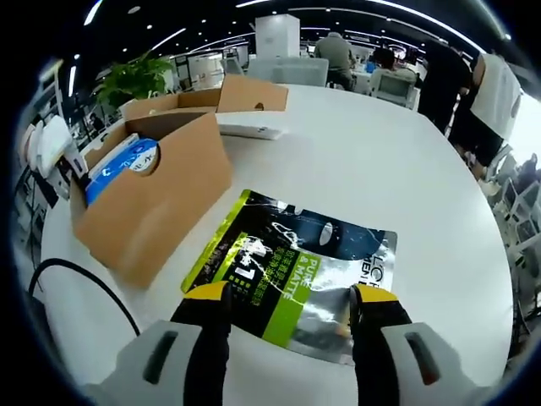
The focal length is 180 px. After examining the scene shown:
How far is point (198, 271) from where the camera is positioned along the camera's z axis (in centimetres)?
13.2

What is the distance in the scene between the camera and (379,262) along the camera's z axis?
0.132m

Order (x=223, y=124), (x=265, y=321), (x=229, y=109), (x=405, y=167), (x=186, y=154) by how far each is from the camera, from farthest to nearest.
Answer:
(x=223, y=124)
(x=405, y=167)
(x=229, y=109)
(x=186, y=154)
(x=265, y=321)

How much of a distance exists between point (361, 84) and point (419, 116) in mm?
2247

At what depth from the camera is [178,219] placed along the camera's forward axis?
0.143 metres

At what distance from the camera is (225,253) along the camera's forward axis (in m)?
0.144

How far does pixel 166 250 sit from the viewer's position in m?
0.135

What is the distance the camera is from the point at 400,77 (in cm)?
126.6

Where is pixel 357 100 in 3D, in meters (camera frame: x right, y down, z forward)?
(0.265, -0.372, 0.502)

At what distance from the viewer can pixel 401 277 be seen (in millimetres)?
120

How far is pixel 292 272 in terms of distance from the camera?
0.433 feet

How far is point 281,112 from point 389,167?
0.888 ft

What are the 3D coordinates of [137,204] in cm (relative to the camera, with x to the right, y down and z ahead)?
(-10.6, -0.2, 9.8)

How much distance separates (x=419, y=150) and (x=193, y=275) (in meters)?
0.423

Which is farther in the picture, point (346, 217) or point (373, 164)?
point (373, 164)

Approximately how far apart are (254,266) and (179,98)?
433mm

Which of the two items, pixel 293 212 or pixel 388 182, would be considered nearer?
pixel 293 212

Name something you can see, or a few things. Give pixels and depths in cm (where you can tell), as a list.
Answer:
- plant [135, 80]
- white slab [249, 129]: 29.8 cm
- black cable [89, 275]
- brown cardboard shoe box [161, 203]: 12.0 cm
- white table [380, 169]: 22.0 cm
